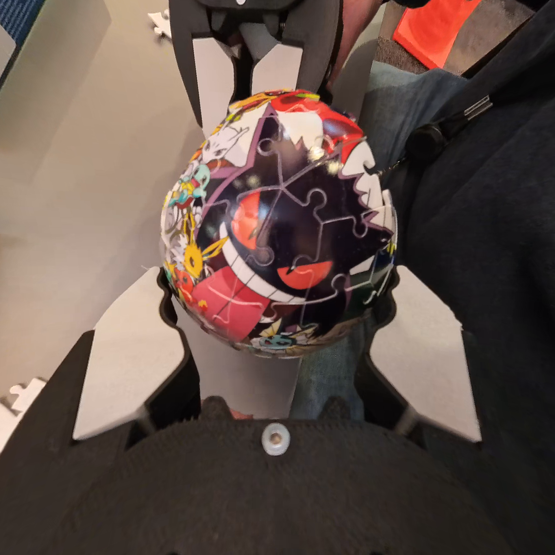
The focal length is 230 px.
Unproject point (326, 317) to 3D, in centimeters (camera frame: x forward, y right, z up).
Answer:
(8.6, 1.8, -1.5)

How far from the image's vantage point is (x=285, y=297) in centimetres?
8.0

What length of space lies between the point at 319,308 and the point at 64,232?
20.7 centimetres

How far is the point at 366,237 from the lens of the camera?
8.0cm

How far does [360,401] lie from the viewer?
0.224 m

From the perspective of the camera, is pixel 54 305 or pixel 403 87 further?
pixel 403 87

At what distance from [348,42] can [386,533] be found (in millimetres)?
203

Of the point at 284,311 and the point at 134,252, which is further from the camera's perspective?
the point at 134,252

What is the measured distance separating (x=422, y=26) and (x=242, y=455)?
166.6 cm

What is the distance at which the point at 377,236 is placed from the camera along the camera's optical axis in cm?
8.2

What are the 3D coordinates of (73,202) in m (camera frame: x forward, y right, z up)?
(0.181, -0.158, 0.058)

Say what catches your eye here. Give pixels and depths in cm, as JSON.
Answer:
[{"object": "half-built puzzle ball", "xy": [279, 222], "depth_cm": 7.3}, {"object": "table", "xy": [75, 180], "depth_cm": 18.2}]

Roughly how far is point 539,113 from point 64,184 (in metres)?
0.322

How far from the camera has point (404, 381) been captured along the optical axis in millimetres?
64

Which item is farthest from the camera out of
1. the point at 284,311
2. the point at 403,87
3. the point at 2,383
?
the point at 403,87

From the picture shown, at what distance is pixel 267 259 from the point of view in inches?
2.96

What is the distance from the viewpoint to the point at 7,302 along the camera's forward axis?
168 millimetres

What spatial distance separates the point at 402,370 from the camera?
0.067 metres
